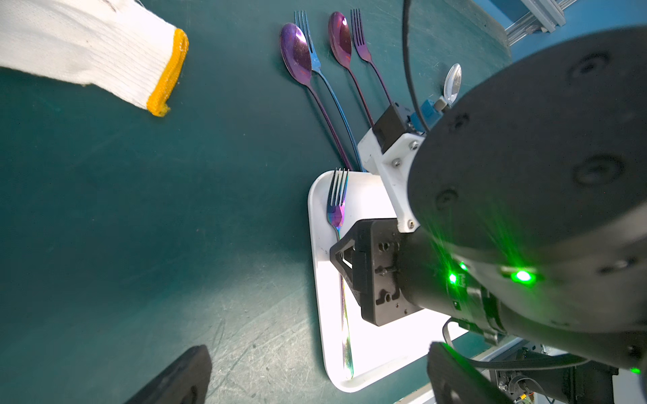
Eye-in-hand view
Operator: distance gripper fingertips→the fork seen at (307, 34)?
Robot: 0.302m.
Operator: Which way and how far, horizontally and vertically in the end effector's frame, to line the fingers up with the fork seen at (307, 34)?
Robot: Left: 0.016m, up: 0.142m.
